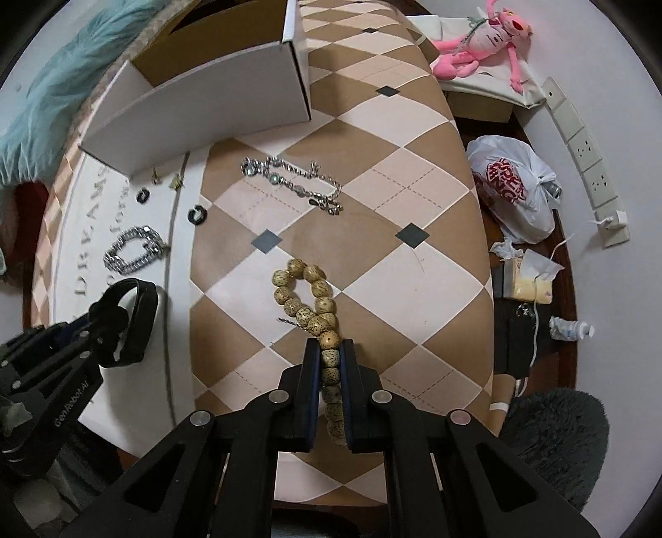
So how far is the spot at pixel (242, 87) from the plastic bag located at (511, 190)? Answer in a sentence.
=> The segment joining the spot at pixel (242, 87) and the plastic bag located at (511, 190) has a length of 52.3 cm.
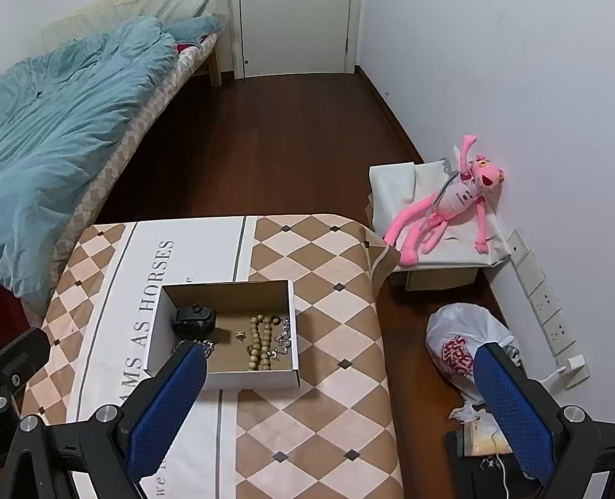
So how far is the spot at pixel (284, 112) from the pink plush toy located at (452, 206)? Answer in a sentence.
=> The segment joining the spot at pixel (284, 112) and the pink plush toy located at (452, 206) has a length of 130.5 cm.
